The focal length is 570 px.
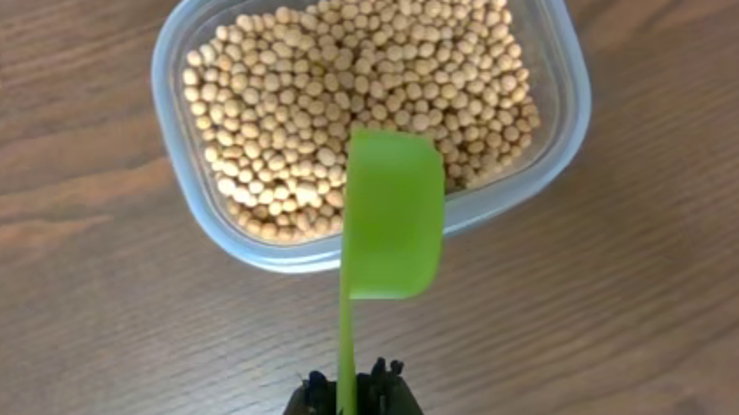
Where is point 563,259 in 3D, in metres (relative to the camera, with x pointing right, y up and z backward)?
(0.097, -0.026, -0.293)

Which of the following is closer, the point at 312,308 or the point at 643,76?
the point at 312,308

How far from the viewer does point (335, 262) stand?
0.708ft

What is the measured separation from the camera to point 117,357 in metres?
0.269

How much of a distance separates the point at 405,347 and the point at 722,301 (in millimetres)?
164

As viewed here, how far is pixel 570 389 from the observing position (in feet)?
0.944

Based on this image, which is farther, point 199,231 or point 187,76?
point 199,231

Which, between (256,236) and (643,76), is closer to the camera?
(256,236)

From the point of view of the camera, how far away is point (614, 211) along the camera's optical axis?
29.7 centimetres

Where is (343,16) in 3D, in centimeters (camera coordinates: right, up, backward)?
(-1.1, 7.9, -23.9)

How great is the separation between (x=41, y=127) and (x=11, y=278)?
0.250ft

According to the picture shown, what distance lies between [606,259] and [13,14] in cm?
32.3

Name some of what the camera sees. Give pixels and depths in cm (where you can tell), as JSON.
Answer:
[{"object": "clear tub", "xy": [560, 109]}, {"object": "green scoop", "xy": [393, 213], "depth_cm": 13.0}]

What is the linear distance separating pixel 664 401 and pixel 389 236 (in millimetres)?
235

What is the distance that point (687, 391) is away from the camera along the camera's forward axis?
0.961 ft

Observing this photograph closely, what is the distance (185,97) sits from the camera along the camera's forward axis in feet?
0.712

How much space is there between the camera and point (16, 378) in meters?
0.263

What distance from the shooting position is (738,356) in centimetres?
29.7
